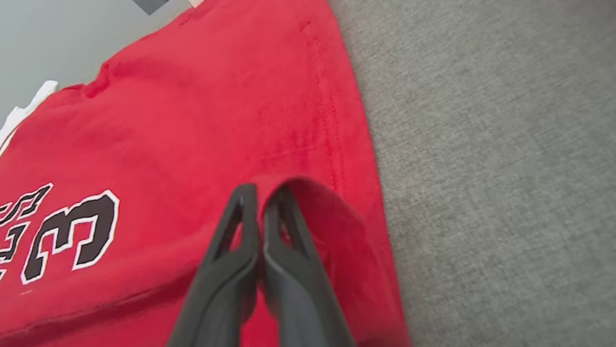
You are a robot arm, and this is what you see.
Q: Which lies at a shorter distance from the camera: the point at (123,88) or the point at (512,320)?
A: The point at (512,320)
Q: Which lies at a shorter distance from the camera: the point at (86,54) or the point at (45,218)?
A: The point at (45,218)
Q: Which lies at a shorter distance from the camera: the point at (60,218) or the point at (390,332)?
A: The point at (390,332)
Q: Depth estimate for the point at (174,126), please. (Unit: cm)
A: 21.5 cm
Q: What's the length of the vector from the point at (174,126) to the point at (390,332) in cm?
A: 14.9 cm
